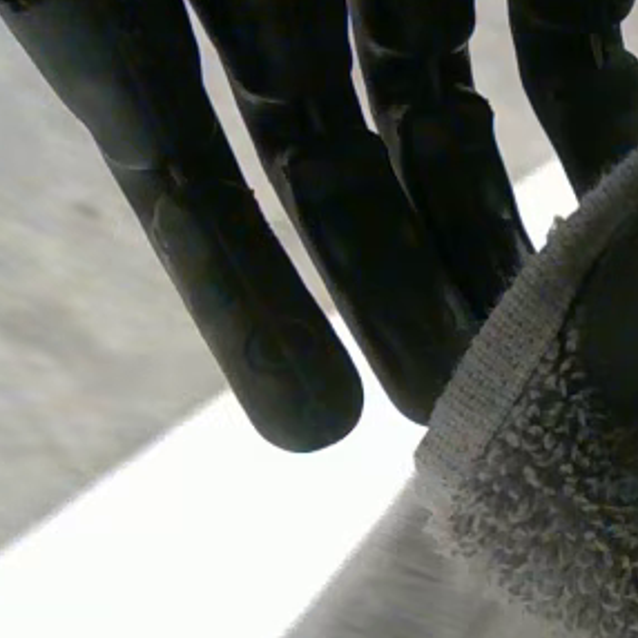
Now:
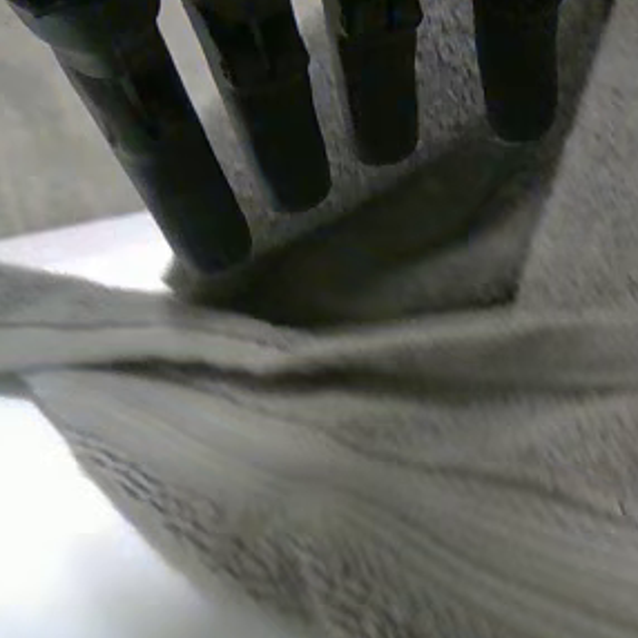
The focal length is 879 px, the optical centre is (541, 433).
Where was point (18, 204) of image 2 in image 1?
[84, 450]
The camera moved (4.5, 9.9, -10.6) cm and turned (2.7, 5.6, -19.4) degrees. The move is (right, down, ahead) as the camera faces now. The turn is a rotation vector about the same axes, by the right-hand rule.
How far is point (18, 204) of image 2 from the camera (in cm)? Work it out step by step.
Match in image 1: (84, 450)
Lens distortion: small
Corrected for the turn = (84, 450) rotated by (-2.7, -5.6, 19.4) degrees = (-14, 317)
Shift in y = 317 - 204 = 113 px
Pixels from centre = 317 - 433 = -116 px
Depth = (focal length * move down - pixels from centre * move ahead) / shift = (879 * 9.9 - (-116) * (-10.6)) / 113 = (8702.1 - 1229.6) / 113 = 7472.5 / 113 = 66.1 cm
